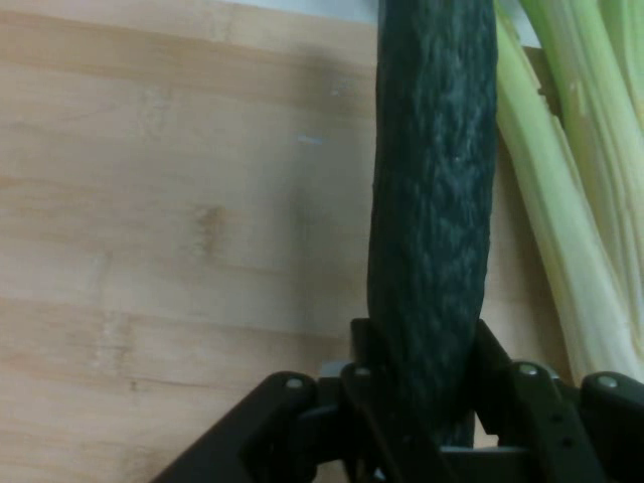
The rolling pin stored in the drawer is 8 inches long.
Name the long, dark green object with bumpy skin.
It is a cucumber.
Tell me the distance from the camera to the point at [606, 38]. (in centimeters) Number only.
23.9
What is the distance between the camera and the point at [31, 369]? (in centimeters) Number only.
23.4
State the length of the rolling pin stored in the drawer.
The rolling pin is 8 inches long.
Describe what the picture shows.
A black gripper holds a dark green cucumber above a light wooden surface, with pale green stalks lying on the right.
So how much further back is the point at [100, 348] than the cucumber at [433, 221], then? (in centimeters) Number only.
8.6
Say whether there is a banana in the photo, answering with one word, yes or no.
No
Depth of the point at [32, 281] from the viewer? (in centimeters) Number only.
24.5
